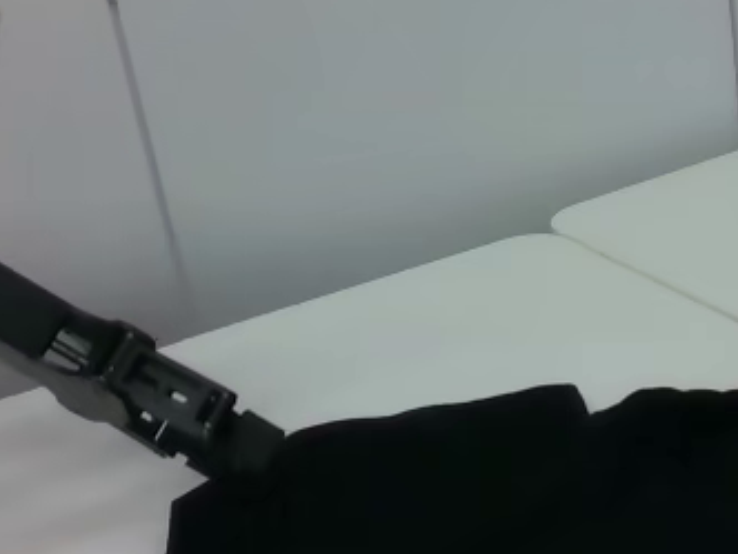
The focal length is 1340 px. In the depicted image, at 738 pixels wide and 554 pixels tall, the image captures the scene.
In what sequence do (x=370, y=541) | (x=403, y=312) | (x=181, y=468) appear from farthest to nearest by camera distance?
(x=403, y=312) → (x=181, y=468) → (x=370, y=541)

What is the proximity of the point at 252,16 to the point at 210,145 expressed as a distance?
0.083m

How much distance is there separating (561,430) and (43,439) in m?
0.262

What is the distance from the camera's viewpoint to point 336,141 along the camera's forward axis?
84.7cm

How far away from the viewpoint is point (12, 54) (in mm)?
776

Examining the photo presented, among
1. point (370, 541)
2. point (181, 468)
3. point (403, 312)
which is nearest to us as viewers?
point (370, 541)

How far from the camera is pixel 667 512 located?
1.646ft

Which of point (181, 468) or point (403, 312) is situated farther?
point (403, 312)

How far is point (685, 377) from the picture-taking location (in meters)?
0.614

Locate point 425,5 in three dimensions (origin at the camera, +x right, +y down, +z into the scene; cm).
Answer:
(3.5, -16.9, 83.2)

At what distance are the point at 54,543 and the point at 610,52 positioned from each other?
49.0 cm

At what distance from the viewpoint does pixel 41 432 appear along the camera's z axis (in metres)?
0.687

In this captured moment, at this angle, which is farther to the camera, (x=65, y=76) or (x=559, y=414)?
(x=65, y=76)

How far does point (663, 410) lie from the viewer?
577 millimetres

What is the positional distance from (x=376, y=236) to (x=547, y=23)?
0.583 ft

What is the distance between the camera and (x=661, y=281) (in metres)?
0.719

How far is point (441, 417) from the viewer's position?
2.009 feet

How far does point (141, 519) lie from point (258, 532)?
0.069 meters

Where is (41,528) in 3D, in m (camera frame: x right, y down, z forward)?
(-0.140, 0.107, 0.598)

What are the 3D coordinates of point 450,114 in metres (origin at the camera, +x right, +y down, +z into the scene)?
(0.052, -0.105, 0.862)

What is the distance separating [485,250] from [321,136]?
0.418 ft

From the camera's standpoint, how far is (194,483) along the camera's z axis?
1.995 ft

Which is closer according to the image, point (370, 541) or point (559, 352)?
point (370, 541)
